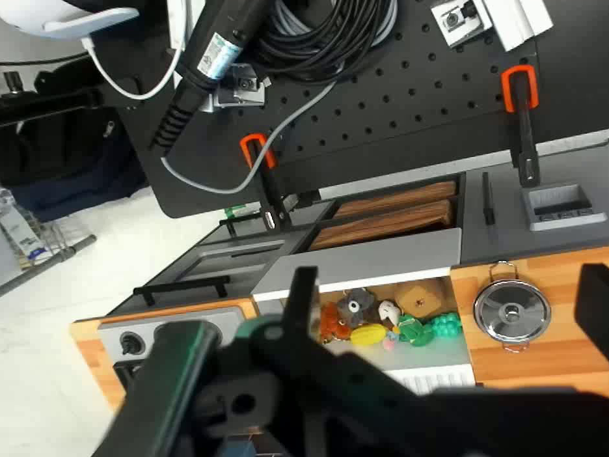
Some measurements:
Operator: Measure the width of the round metal lid @ (511, 303) from the image. I need it in centimetres. Number only.
Robot: 10.2
Operator: Work out how far the round metal lid @ (511, 303) is from the camera's viewpoint. I need it in centimetres. Number only.
Robot: 66.3
